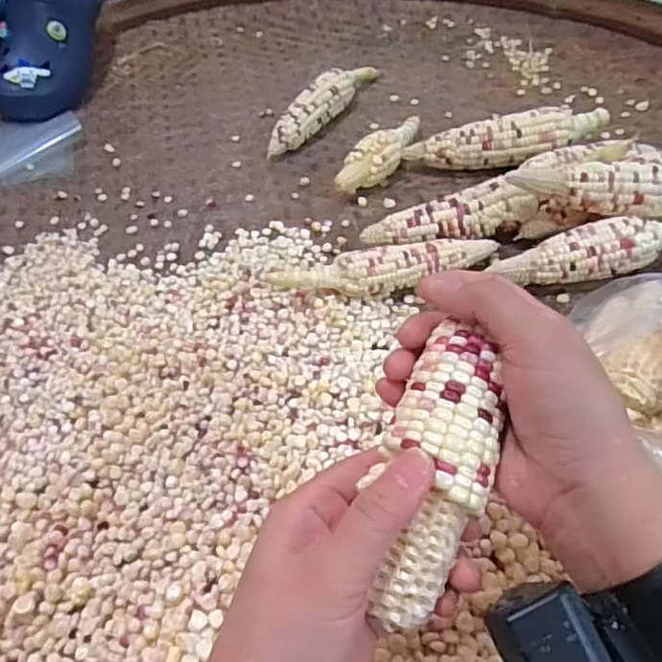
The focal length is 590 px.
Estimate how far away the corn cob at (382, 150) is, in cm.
69.2
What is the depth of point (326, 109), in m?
0.77
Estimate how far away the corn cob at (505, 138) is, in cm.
66.2
